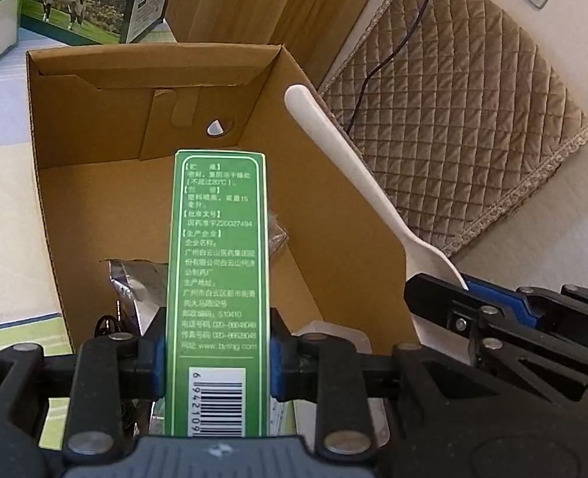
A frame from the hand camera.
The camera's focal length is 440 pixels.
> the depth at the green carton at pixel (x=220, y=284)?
Estimated at 124 mm.
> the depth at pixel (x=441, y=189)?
Estimated at 700 mm.
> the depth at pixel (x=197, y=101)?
Estimated at 354 mm.
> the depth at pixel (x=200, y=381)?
Estimated at 114 mm.
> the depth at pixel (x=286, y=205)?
Estimated at 396 mm.
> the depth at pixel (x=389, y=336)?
Estimated at 313 mm.
